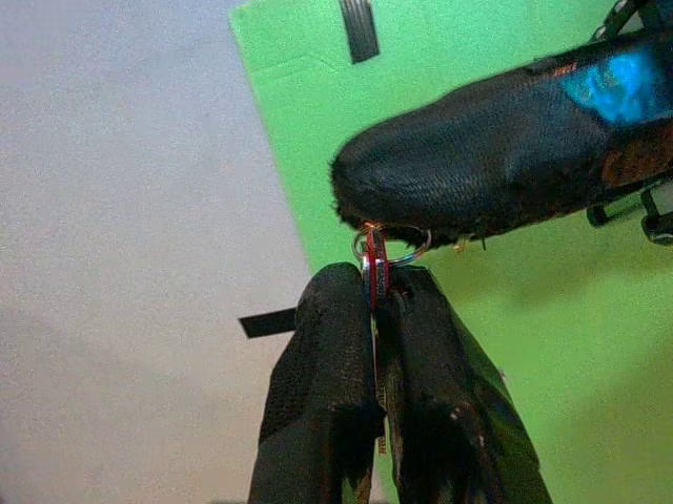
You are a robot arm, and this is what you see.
Tell me the distance from the viewpoint to the keys at [376, 276]. I need it in inches.
approx. 3.3 inches
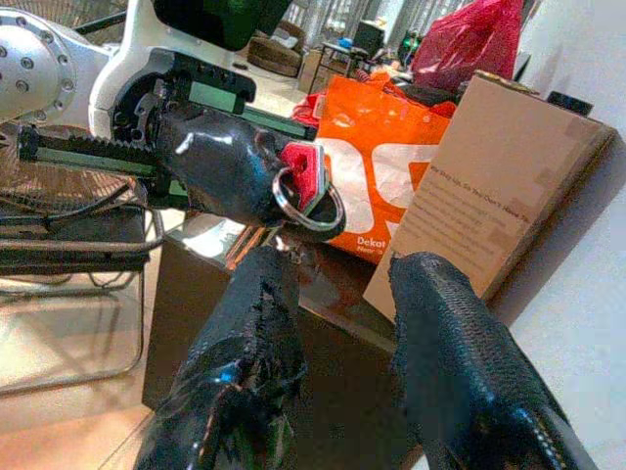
Tell me the distance from the viewpoint to point [603, 342]. I need it in inches.
approx. 14.5 inches
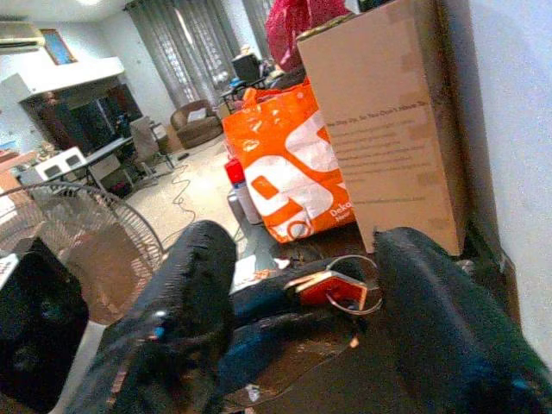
Tell me the distance from the viewpoint to point [440, 22]. I need it in inches.
approx. 20.7 inches
